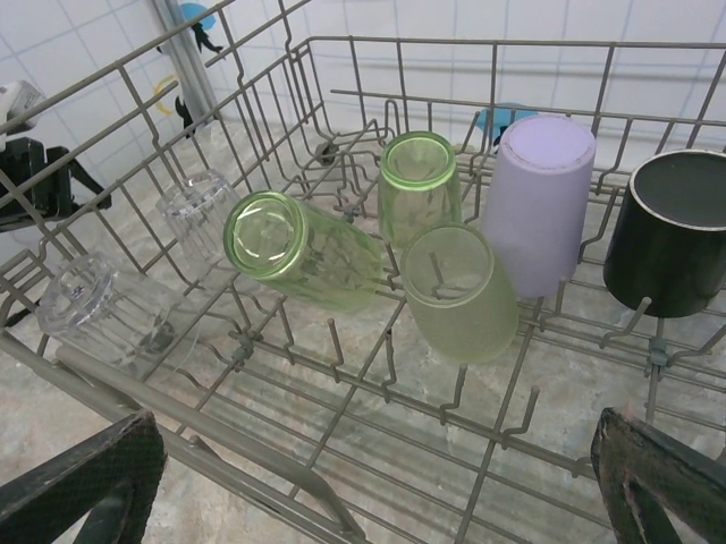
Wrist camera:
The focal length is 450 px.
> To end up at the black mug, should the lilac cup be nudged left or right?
right
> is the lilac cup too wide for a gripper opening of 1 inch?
yes
